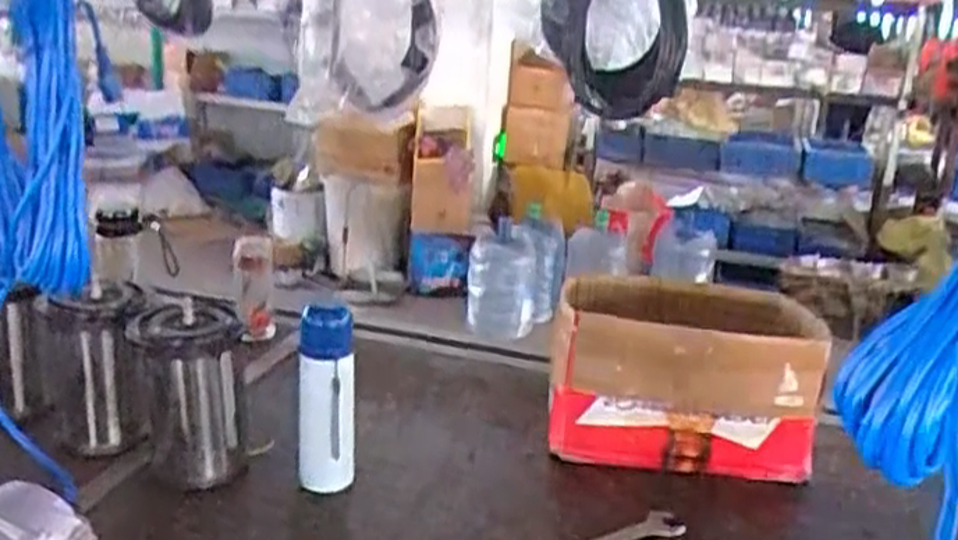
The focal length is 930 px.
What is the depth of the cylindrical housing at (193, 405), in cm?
117.4
